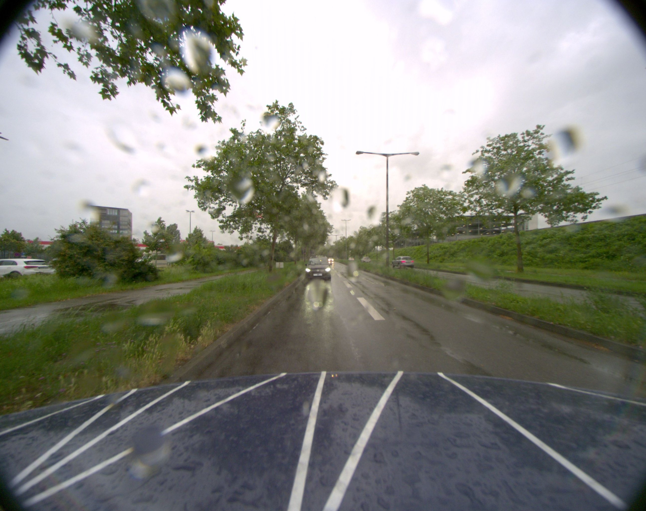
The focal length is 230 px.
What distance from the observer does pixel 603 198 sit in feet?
46.5

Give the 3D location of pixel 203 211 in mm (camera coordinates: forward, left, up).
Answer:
(12534, 6657, 2547)

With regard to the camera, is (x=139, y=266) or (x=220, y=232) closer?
(x=139, y=266)

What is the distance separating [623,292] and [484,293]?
7.35 m

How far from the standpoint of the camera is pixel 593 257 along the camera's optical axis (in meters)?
22.5

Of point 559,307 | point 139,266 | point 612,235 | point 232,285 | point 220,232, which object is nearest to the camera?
point 559,307

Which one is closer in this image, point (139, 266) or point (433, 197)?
point (139, 266)

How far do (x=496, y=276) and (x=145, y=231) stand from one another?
3442 centimetres

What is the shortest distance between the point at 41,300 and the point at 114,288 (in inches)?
124

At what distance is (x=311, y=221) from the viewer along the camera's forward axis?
30907 millimetres

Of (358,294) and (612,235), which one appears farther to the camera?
(612,235)

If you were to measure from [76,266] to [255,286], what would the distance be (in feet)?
30.4

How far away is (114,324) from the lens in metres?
5.35

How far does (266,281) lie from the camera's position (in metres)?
10.3

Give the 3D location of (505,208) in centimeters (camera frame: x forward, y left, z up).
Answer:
(1717, -1374, 370)

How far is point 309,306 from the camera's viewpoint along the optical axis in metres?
7.84

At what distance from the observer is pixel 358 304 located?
776cm

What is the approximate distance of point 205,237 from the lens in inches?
1355

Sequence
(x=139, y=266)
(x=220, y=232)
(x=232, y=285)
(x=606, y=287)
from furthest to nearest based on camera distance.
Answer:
(x=220, y=232) > (x=139, y=266) > (x=606, y=287) > (x=232, y=285)

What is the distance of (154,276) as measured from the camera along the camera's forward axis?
1425 centimetres

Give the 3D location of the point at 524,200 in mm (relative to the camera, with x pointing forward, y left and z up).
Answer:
(14659, -12960, 3670)

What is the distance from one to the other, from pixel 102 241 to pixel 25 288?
367cm

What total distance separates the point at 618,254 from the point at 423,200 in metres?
19.1
